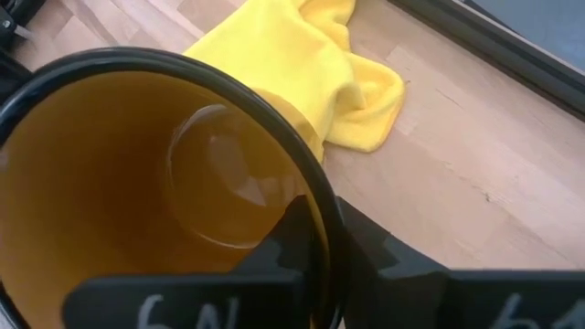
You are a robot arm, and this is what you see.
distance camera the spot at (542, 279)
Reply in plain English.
The range from the camera to the spot at (542, 279) is 35 millimetres.
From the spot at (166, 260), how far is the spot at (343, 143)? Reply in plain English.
The real-world distance between the spot at (166, 260) and the spot at (343, 143) is approximately 185 millimetres.
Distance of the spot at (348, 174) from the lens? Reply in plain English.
By my estimate, the spot at (348, 174) is 290 millimetres from the camera.
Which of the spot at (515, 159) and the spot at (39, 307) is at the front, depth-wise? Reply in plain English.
The spot at (515, 159) and the spot at (39, 307) differ in depth, and the closer of them is the spot at (39, 307).
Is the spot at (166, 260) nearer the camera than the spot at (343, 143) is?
yep
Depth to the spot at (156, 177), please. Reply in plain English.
Measured from the camera, the spot at (156, 177) is 162 millimetres away.
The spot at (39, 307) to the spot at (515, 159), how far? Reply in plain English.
The vector from the spot at (39, 307) to the spot at (515, 159) has a length of 332 millimetres.
